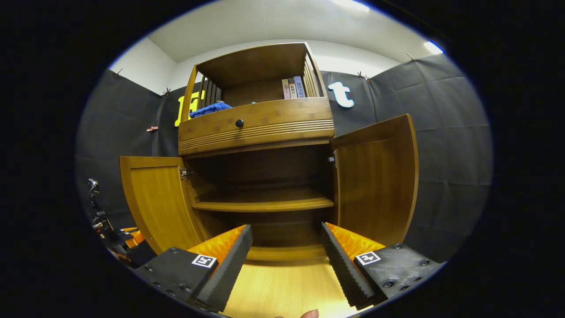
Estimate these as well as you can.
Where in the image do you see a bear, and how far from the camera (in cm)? I can't answer that: there isn't a bear in the photo.
Range to the spot at (295, 249)? Depth: 53.5 cm.
Who's farther from the camera here, the spot at (216, 165) or the shoe cabinet at pixel (258, 123)? I think the spot at (216, 165).
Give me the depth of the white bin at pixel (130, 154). This image doesn't seem to have a white bin in it.
What's nearer the camera in this picture, the spot at (321, 62) or the spot at (311, 222)? Should be the spot at (311, 222).
